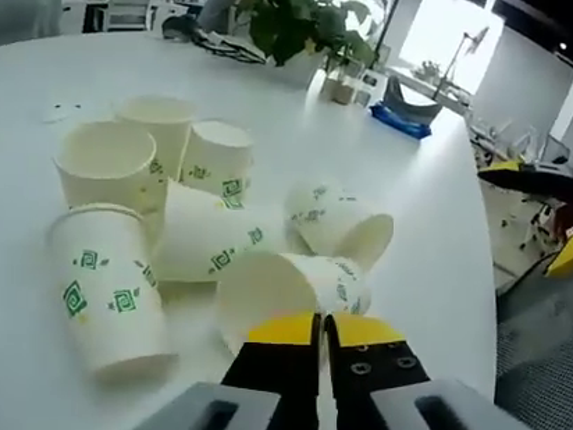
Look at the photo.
farther object (the spot at pixel (x=202, y=116) | the spot at pixel (x=138, y=68)):
The spot at pixel (x=138, y=68)
viewer distance to the spot at pixel (x=103, y=251):
5.0 in
depth gap the spot at pixel (x=212, y=105) vs the spot at pixel (x=127, y=244):
13.1 in
